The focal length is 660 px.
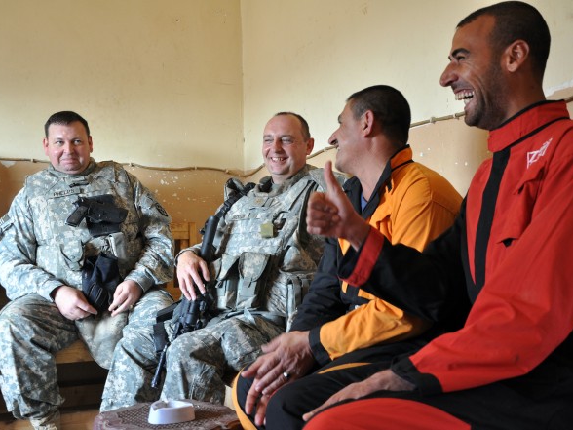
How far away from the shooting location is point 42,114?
450cm

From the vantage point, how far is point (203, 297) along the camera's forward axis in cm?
285

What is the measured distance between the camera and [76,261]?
3406mm

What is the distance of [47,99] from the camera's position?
4518 mm

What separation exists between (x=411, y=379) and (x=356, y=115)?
1053 millimetres

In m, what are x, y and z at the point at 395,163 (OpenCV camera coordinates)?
(0.33, -0.16, 2.02)

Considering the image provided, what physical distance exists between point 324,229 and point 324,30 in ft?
8.40

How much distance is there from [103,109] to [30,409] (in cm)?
232

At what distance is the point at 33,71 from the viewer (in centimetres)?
449

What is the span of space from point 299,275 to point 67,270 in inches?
55.6

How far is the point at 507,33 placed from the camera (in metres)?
1.55

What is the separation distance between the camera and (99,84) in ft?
15.4

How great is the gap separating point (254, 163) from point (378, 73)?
1755mm

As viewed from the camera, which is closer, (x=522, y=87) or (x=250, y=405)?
(x=522, y=87)

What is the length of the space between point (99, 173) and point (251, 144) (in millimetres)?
1448

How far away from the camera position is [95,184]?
370cm

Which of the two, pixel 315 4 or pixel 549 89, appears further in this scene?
pixel 315 4

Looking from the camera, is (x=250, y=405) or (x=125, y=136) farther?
(x=125, y=136)

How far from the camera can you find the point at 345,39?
141 inches

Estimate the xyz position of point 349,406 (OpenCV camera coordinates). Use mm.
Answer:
(127, 385, 1322)

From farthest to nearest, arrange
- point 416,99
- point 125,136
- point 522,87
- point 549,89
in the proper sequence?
point 125,136 > point 416,99 > point 549,89 > point 522,87

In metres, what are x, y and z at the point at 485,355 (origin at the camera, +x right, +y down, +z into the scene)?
(0.38, 0.26, 1.24)

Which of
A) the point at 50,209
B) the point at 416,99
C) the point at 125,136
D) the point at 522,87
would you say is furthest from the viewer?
the point at 125,136
